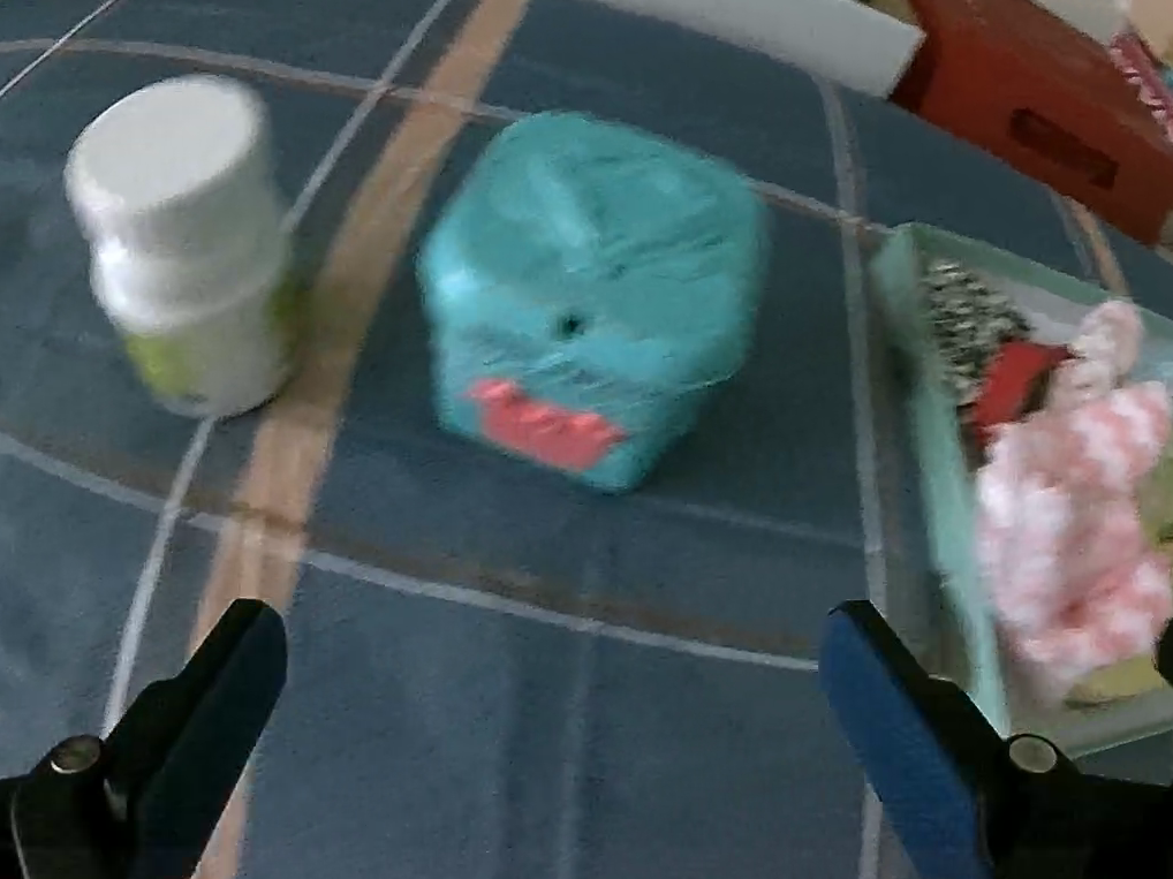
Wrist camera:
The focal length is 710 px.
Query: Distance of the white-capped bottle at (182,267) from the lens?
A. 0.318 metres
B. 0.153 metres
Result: B.
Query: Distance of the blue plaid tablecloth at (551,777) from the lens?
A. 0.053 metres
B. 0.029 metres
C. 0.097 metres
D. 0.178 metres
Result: D.
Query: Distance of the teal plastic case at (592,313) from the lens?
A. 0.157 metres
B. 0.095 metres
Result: A.
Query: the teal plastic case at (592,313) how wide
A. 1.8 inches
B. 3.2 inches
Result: B.
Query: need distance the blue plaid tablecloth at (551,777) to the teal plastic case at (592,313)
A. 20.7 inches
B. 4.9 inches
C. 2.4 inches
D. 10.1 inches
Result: B.
